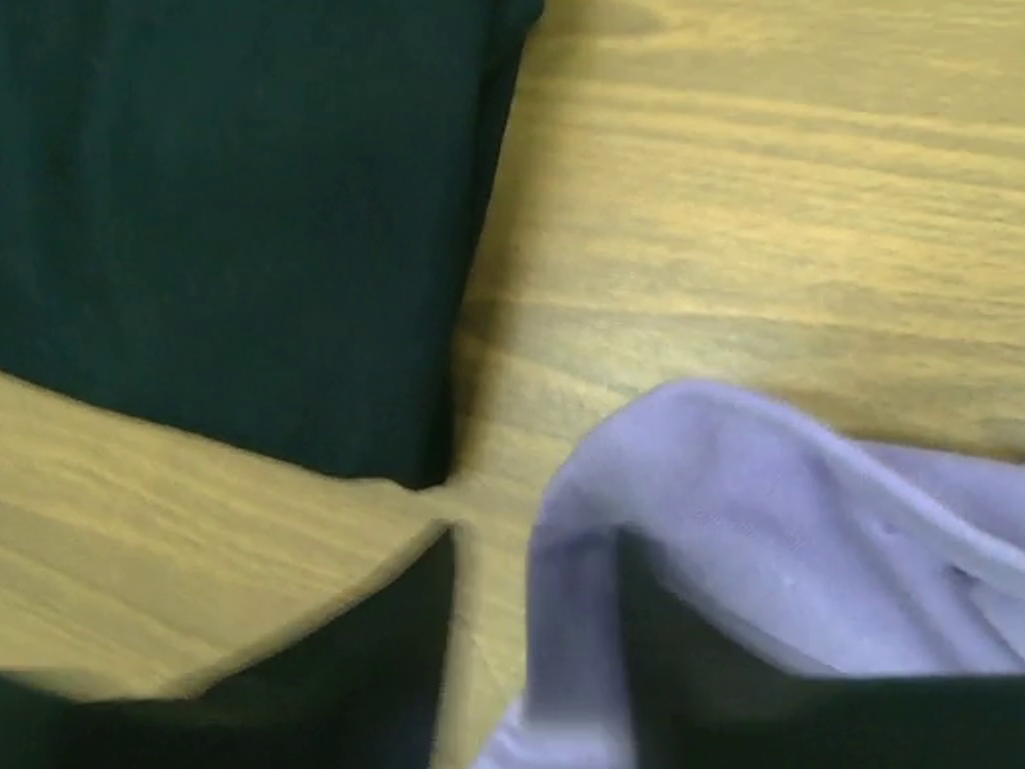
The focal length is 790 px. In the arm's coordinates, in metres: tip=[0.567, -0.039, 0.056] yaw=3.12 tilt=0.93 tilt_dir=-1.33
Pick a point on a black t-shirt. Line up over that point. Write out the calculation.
Black t-shirt: pixel (205, 167)
Going straight down, the gripper lands at: (581, 514)
Error right in the image ≈ -0.086 m
Error up in the image ≈ 0.082 m
Image right, in the arm's axes = (cos(yaw), sin(yaw)) = (cos(3.12), sin(3.12)) = (-1.000, 0.022)
Image up, in the arm's axes = (-sin(yaw), cos(yaw)) = (-0.022, -1.000)
Move = error right · image right + error up · image up = -0.086 · (-1.000, 0.022) + 0.082 · (-0.022, -1.000) = (0.084, -0.084) m
Target = tip + move = (0.567, -0.039) + (0.084, -0.084) = (0.651, -0.123) m
Distance to move = √(0.084² + (-0.084)²) = 0.119 m
Lined up before the move (within 0.02 m)? 0.119 ≥ 0.02, so no
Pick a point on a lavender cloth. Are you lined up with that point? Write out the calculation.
Lavender cloth: pixel (849, 557)
Going straight down, the gripper lands at: (581, 514)
Error right in the image ≈ 0.058 m
Error up in the image ≈ -0.007 m
Image right, in the arm's axes = (cos(yaw), sin(yaw)) = (cos(3.12), sin(3.12)) = (-1.000, 0.022)
Image up, in the arm's axes = (-sin(yaw), cos(yaw)) = (-0.022, -1.000)
Move = error right · image right + error up · image up = 0.058 · (-1.000, 0.022) + (-0.007) · (-0.022, -1.000) = (-0.058, 0.008) m
Target = tip + move = (0.567, -0.039) + (-0.058, 0.008) = (0.509, -0.031) m
Distance to move = √((-0.058)² + 0.008²) = 0.059 m
Lined up (within 0.02 m)? 0.059 ≥ 0.02, so no
